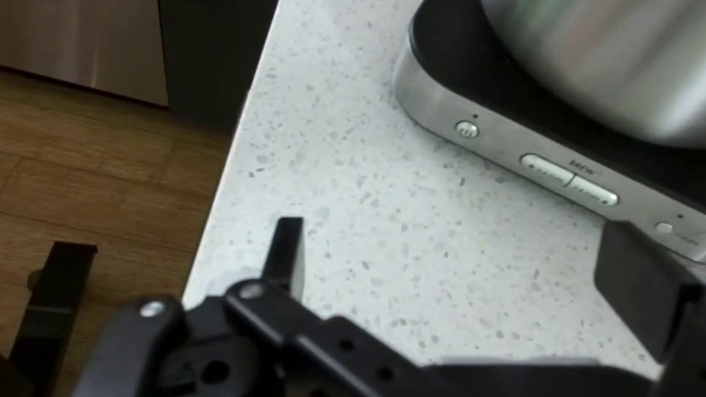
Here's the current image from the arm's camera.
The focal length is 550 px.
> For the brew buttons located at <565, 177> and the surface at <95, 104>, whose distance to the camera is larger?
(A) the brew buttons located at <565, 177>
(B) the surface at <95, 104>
B
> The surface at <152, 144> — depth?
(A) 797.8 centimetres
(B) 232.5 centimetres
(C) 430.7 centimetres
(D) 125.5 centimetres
D
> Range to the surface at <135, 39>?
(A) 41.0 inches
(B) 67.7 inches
A
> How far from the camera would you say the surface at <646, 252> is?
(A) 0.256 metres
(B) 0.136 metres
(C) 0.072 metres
B
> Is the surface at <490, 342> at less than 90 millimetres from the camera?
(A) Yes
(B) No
B
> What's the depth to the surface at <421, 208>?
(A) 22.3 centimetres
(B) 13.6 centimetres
A
